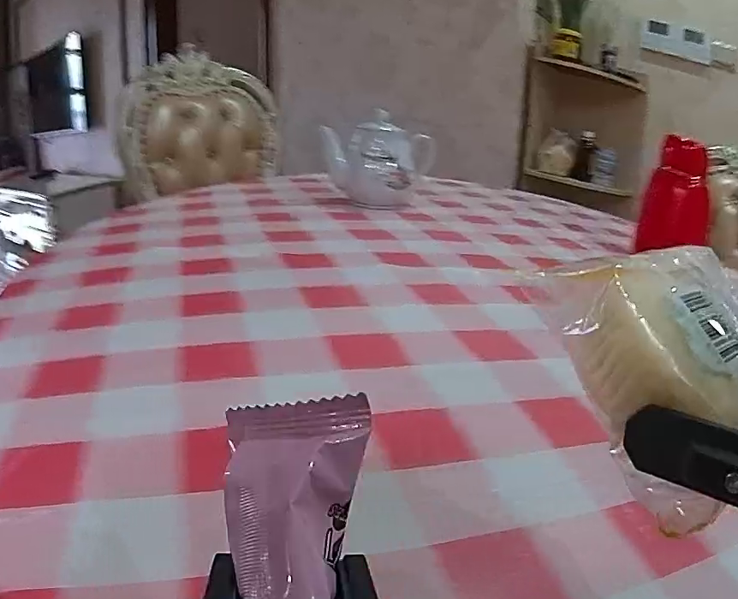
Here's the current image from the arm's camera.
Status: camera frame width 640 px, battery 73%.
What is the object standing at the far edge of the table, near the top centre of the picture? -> It is a white teapot with a spout and a handle.
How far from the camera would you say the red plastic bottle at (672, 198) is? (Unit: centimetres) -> 74 centimeters
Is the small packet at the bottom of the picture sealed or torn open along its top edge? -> Its top edge looks sealed.
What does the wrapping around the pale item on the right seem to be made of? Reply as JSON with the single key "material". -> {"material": "clear plastic"}
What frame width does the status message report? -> 640 px
